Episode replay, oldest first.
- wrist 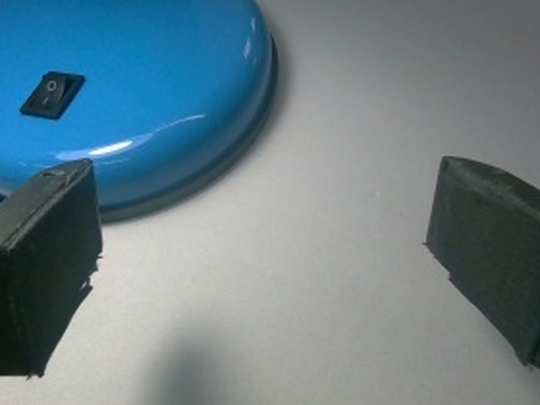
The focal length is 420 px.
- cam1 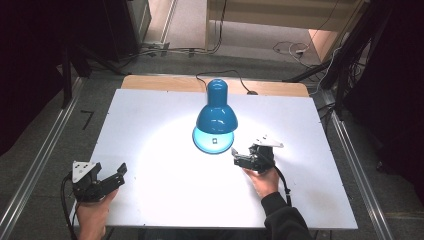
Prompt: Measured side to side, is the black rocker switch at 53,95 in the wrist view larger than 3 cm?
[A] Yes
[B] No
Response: B

